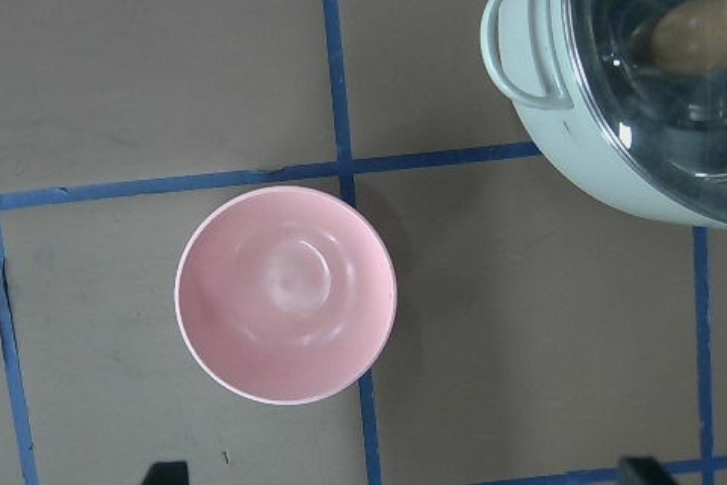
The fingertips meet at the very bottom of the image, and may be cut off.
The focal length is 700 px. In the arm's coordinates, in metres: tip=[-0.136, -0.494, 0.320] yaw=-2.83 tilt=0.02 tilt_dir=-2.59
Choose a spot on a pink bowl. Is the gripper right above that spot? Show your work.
Pink bowl: at (284, 278)
Where the gripper would land: (355, 268)
Error right in the picture ≈ -0.047 m
Error up in the picture ≈ -0.009 m
Picture right, in the arm's axes = (cos(yaw), sin(yaw)) = (cos(-2.83), sin(-2.83)) = (-0.952, -0.307)
Picture up, in the arm's axes = (-sin(yaw), cos(yaw)) = (0.307, -0.952)
Move = error right * picture right + error up * picture up = -0.047 * (-0.952, -0.307) + (-0.009) * (0.307, -0.952) = (0.042, 0.023) m
Goal = tip + move = (-0.136, -0.494) + (0.042, 0.023) = (-0.094, -0.471) m
Length of the move = sqrt(0.042^2 + 0.023^2) = 0.048 m
Lined up (within 0.02 m)? 0.048 >= 0.02, so no
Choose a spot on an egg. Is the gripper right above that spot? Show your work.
Egg: at (711, 29)
Where the gripper would land: (355, 268)
Error right in the picture ≈ 0.199 m
Error up in the picture ≈ 0.142 m
Picture right, in the arm's axes = (cos(yaw), sin(yaw)) = (cos(-2.83), sin(-2.83)) = (-0.952, -0.307)
Picture up, in the arm's axes = (-sin(yaw), cos(yaw)) = (0.307, -0.952)
Move = error right * picture right + error up * picture up = 0.199 * (-0.952, -0.307) + 0.142 * (0.307, -0.952) = (-0.146, -0.196) m
Goal = tip + move = (-0.136, -0.494) + (-0.146, -0.196) = (-0.282, -0.690) m
Length of the move = sqrt((-0.146)^2 + (-0.196)^2) = 0.244 m
Lined up (within 0.02 m)? 0.244 >= 0.02, so no
